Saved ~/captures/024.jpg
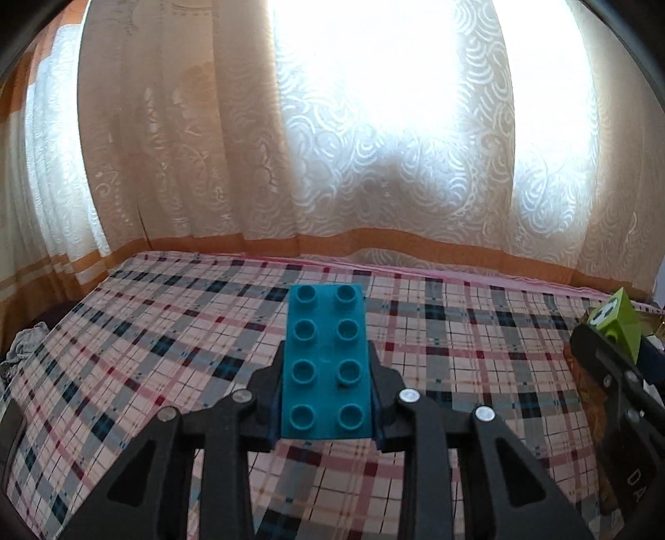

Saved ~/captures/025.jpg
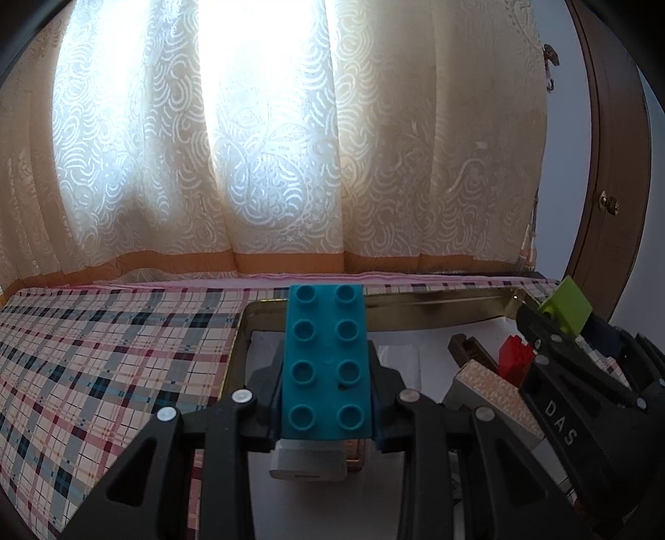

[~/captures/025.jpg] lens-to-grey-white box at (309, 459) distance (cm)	9.8
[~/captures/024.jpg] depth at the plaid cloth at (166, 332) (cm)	22.8
